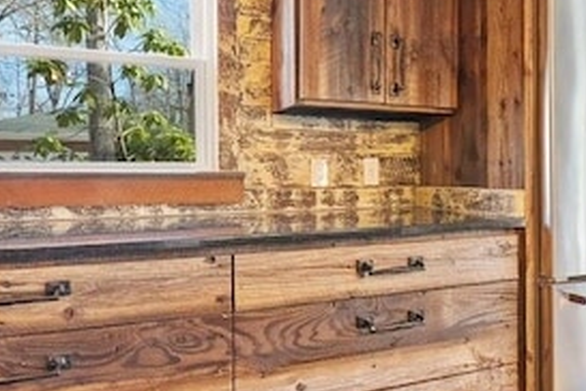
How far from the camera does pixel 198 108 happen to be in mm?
2275

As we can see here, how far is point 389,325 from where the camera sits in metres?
1.78

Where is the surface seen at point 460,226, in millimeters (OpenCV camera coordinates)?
(578, 105, 1846)

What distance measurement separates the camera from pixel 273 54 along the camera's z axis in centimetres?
229

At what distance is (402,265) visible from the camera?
5.87ft

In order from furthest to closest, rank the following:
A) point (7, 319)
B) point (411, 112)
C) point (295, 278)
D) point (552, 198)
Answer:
point (411, 112) → point (552, 198) → point (295, 278) → point (7, 319)

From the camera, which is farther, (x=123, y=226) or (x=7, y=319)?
(x=123, y=226)

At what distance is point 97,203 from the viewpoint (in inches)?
81.4

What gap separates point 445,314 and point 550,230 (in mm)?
506

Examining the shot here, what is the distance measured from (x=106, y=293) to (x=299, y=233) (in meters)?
0.57

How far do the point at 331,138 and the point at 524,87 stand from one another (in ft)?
2.79

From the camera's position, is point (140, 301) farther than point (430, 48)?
No

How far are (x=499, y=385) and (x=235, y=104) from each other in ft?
4.92

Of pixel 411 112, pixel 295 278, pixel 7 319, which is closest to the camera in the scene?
pixel 7 319

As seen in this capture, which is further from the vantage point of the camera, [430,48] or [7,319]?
[430,48]

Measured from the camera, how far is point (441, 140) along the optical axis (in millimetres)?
2413

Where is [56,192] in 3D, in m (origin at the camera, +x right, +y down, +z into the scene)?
(-0.87, -0.01, 2.02)

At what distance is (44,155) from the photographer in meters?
2.09

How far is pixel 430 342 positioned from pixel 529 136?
32.3 inches

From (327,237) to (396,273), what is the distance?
30 centimetres

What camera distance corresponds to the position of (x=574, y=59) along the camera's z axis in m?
1.94

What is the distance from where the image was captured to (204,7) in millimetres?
2267

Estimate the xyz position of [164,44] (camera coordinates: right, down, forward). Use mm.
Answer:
(-528, -627, 2234)
